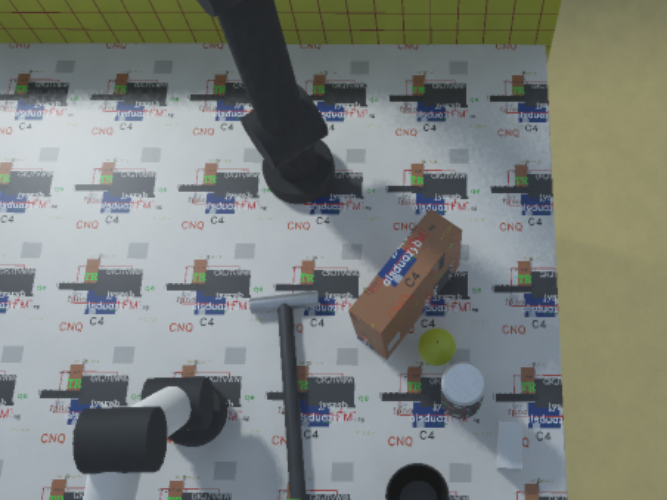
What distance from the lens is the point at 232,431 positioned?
51.42 inches

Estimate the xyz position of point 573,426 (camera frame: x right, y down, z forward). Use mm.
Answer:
(634, 470, 2097)

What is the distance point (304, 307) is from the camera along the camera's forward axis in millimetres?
1352

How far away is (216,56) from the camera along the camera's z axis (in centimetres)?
156.5

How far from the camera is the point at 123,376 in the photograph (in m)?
1.360

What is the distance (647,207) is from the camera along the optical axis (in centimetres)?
229.4

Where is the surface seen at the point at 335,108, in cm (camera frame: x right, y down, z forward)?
(0.5, -25.7, 149.7)

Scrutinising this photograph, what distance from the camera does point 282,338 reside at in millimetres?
1327

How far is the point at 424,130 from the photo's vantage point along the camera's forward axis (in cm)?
146.1

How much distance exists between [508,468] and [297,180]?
0.588 metres

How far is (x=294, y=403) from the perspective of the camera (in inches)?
50.63

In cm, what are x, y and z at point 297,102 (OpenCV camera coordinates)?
(-5.1, -21.6, 121.3)

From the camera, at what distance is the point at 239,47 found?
41.38 inches
